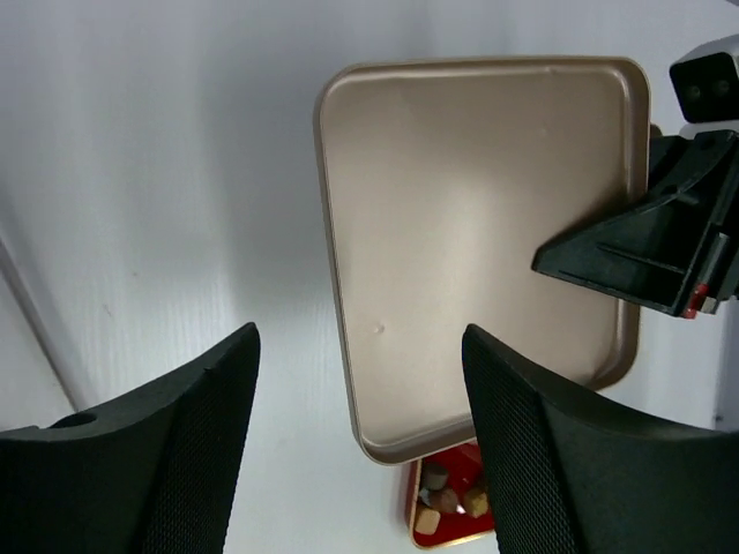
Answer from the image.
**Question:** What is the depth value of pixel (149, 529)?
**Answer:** about 73 mm

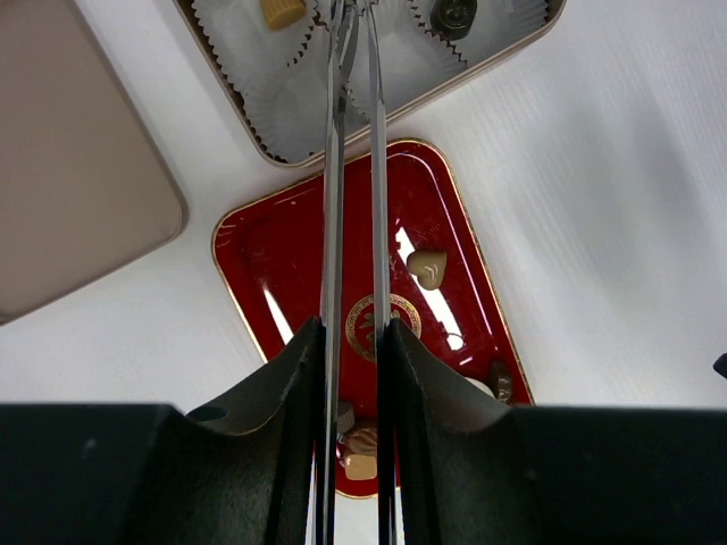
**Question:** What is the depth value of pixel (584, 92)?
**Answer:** about 285 mm

